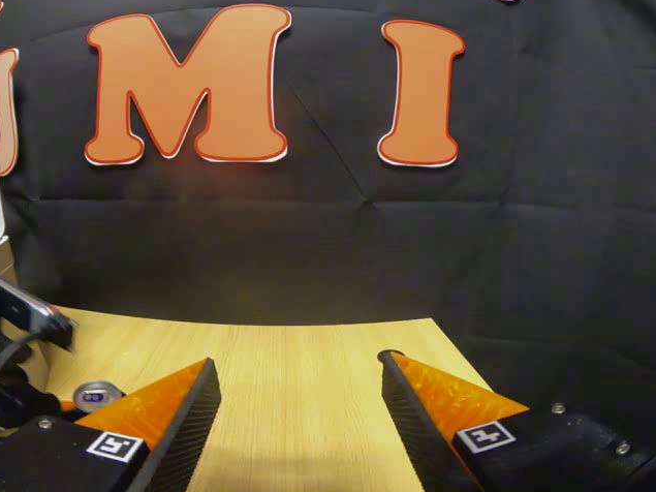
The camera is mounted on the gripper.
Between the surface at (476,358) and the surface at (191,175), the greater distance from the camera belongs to the surface at (476,358).
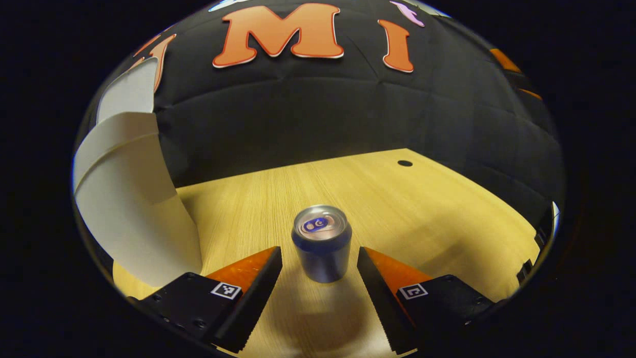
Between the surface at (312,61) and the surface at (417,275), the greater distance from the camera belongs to the surface at (312,61).
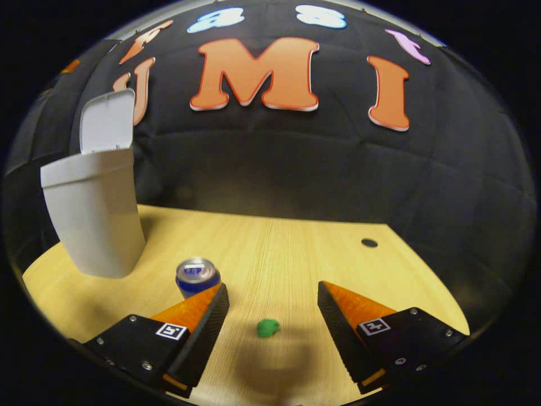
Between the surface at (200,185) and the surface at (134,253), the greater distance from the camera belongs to the surface at (200,185).
